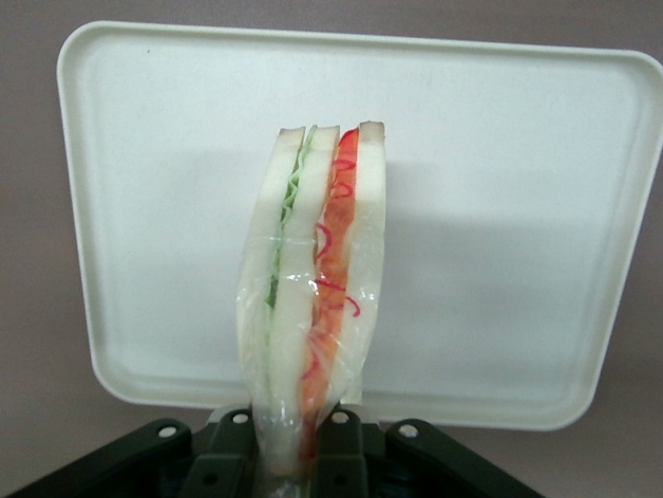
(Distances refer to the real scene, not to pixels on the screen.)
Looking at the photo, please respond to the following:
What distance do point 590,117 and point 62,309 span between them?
0.40 metres

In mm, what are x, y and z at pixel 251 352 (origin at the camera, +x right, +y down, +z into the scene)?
(-24, 32, 125)

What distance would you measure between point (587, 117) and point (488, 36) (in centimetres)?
8.2

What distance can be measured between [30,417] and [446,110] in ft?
1.32

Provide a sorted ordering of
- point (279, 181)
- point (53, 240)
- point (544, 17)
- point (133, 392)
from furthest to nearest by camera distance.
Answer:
1. point (133, 392)
2. point (53, 240)
3. point (544, 17)
4. point (279, 181)

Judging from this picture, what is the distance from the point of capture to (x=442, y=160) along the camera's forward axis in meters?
0.27

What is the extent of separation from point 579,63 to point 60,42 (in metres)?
0.33

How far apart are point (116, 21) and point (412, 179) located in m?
0.21

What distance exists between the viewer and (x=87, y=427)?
0.34 metres

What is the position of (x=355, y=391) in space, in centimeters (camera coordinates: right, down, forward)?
(0.7, 4.5, 12.8)

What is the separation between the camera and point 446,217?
0.919 ft

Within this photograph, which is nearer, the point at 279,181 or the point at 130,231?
the point at 279,181

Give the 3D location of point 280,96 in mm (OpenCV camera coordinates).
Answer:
(-33, -98, 264)

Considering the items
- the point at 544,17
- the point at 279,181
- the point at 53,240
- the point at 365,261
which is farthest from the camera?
the point at 53,240

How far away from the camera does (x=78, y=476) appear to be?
3.64 inches

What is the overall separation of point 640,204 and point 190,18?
316 mm

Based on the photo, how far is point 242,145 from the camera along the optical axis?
27.3 centimetres

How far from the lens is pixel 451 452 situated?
0.10m

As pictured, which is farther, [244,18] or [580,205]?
[580,205]

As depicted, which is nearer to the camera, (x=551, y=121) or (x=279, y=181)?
(x=279, y=181)

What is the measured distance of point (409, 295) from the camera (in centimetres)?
29.6

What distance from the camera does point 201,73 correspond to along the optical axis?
10.31 inches

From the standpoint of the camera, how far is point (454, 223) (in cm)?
28.1
